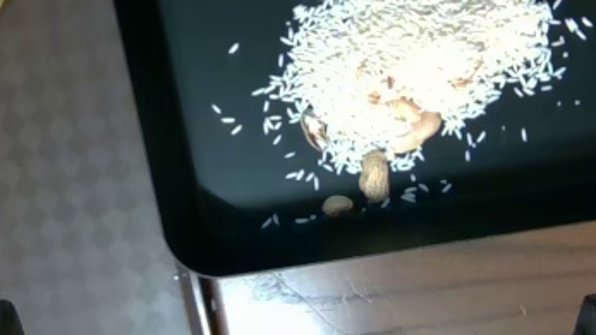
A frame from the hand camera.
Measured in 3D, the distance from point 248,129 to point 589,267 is 19.2 centimeters.
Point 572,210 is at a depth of 27.1 centimeters.
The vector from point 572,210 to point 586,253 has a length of 3.7 centimeters.
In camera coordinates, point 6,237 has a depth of 31.1 centimeters.
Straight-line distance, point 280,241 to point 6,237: 15.6 centimeters.
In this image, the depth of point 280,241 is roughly 29.3 centimeters.
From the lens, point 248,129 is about 29.1 centimeters away.
